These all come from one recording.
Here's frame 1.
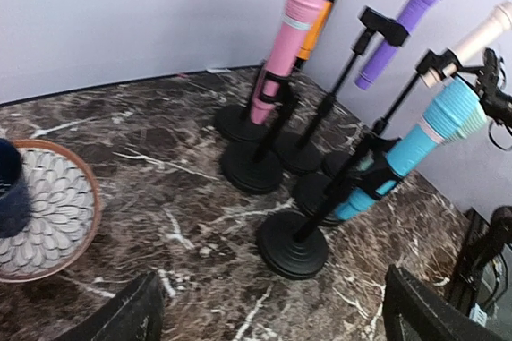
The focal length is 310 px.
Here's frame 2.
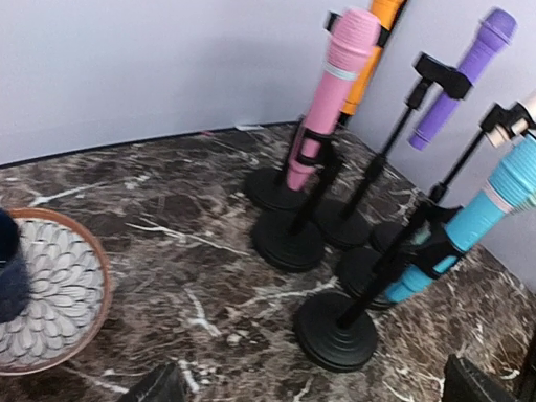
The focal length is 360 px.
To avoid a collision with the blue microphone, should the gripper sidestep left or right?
left
